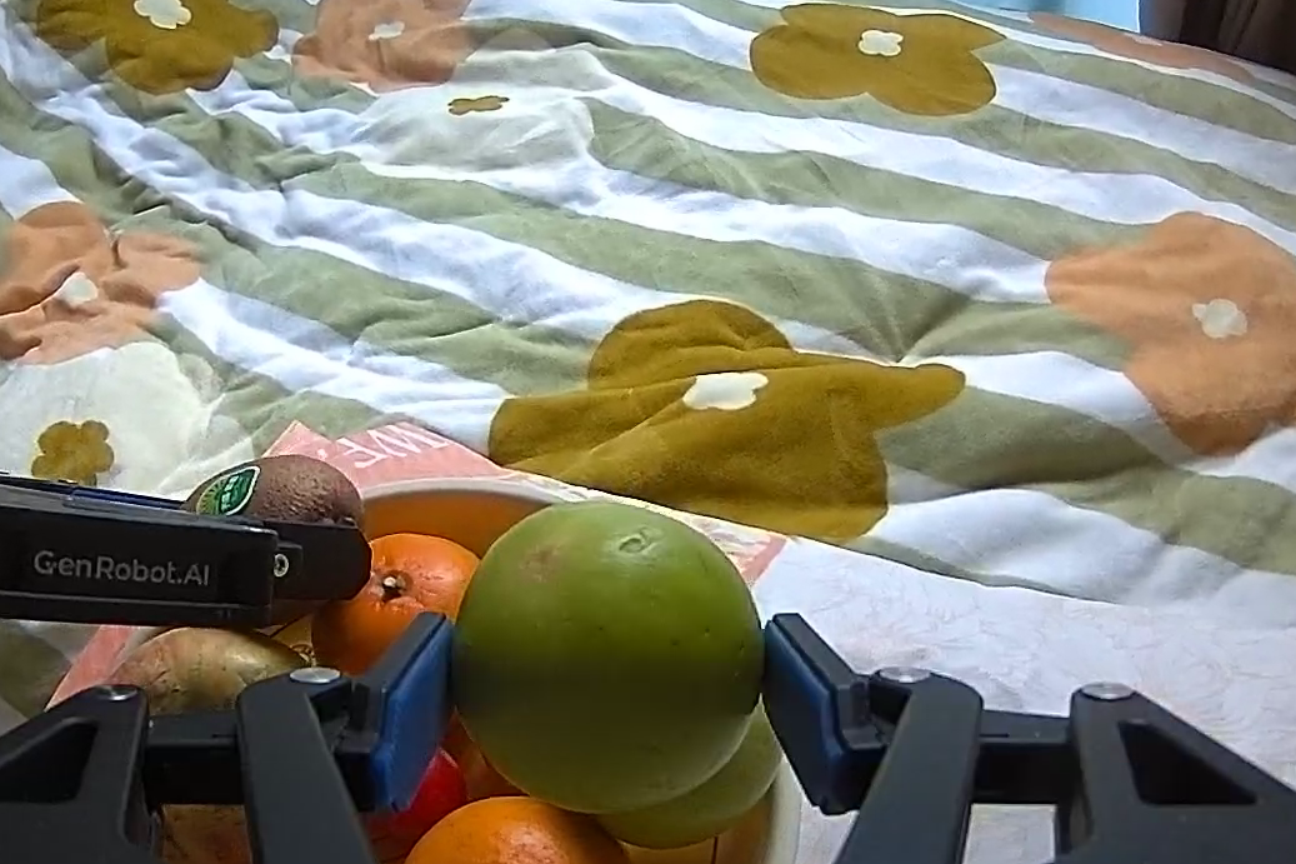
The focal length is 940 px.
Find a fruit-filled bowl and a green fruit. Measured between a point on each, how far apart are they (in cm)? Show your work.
Fruit-filled bowl: at (468, 514), depth ≈ 28.1 cm
Green fruit: at (606, 649), depth ≈ 12.0 cm
Offset in the image plane ≈ 4.1 cm
Depth offset = 28.1 - 12.0 = 16.1 cm
Distance = √(offset in the image plane² + depth offset²) = √(4.1² + 16.1²) = 16.6 cm
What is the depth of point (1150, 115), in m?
0.80
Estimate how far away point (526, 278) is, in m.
0.72
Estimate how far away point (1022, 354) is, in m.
0.61
